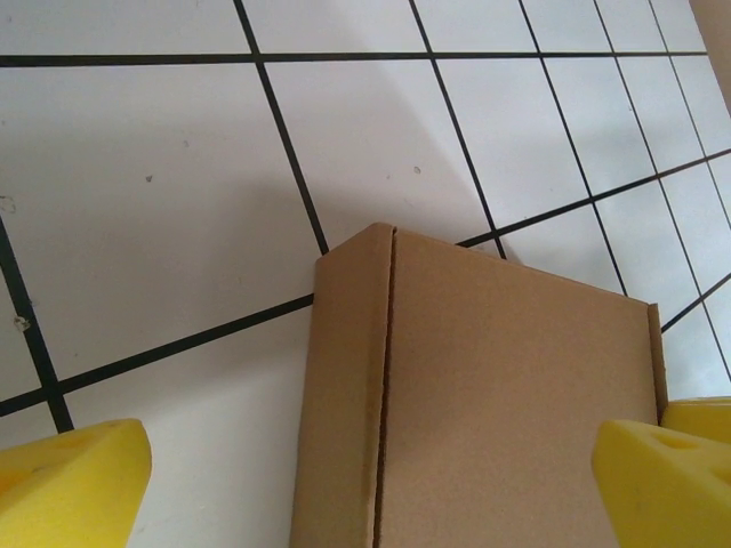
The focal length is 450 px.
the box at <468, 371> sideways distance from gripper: 3.2 cm right
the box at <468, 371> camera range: 14.3 cm
